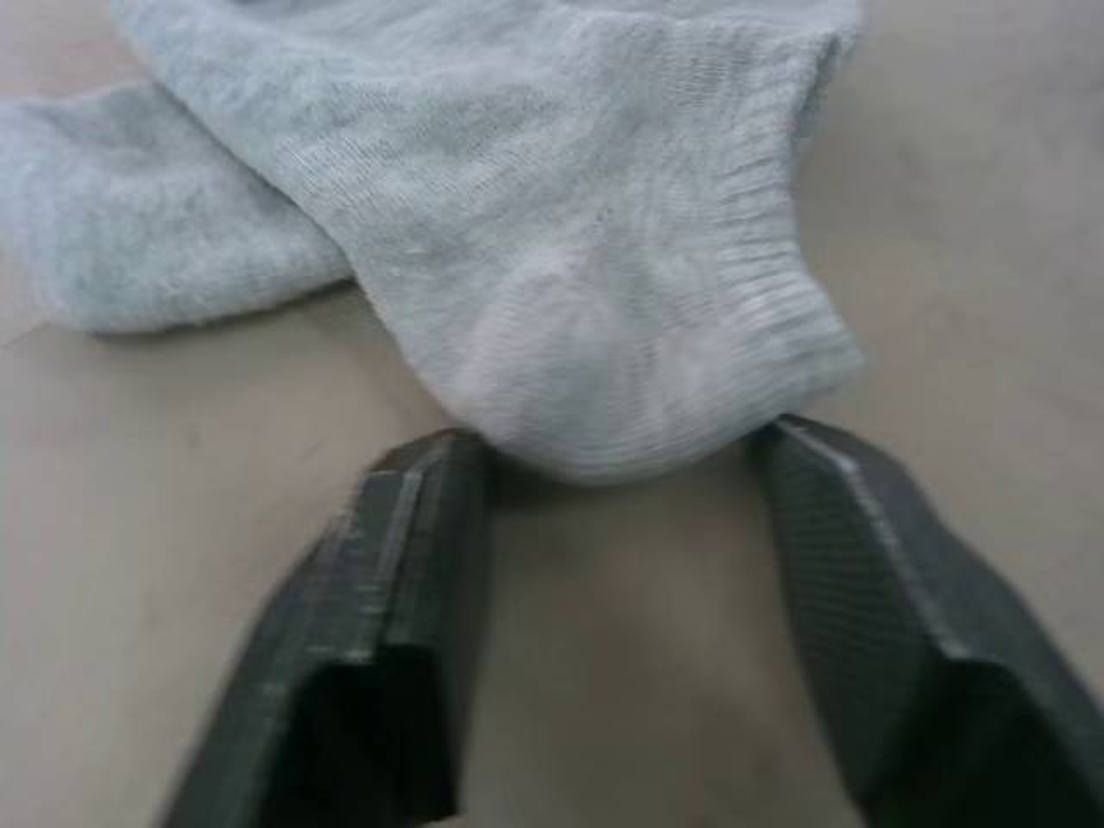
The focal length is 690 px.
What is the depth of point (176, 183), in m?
0.116
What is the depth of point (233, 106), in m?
0.117
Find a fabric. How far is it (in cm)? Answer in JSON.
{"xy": [545, 181], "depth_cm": 11.2}
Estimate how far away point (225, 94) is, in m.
0.118
